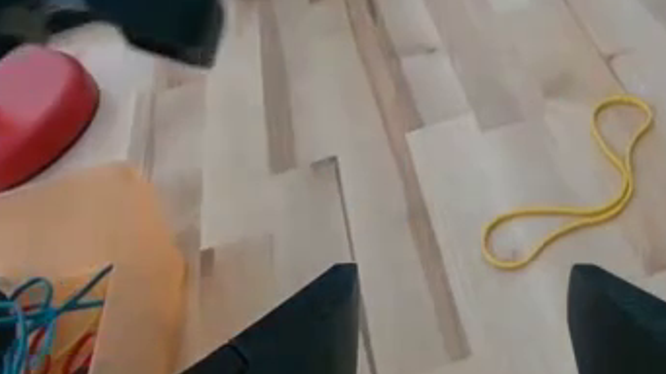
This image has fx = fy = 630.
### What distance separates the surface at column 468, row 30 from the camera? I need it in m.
About 0.434 meters.

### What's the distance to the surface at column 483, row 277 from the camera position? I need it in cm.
About 30.0 centimeters.

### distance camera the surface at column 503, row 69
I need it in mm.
About 397 millimeters.

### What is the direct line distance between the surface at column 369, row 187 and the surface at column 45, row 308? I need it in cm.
About 18.8 centimeters.

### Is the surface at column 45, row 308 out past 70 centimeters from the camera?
No.

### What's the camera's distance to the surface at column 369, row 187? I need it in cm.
About 36.4 centimeters.

